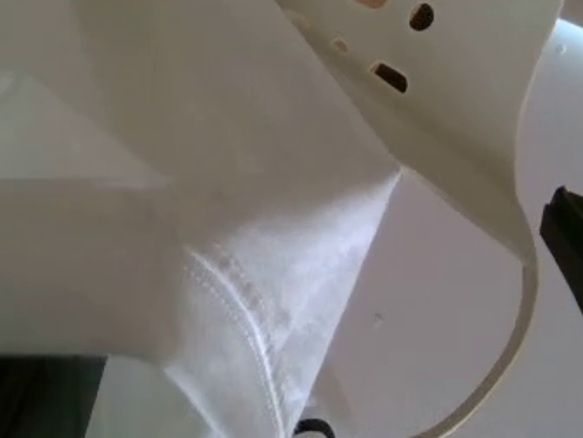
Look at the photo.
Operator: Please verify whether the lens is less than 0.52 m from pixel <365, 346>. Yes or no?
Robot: no
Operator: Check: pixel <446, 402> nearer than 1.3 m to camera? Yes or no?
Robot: yes
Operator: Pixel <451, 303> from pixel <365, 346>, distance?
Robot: around 0.125 m
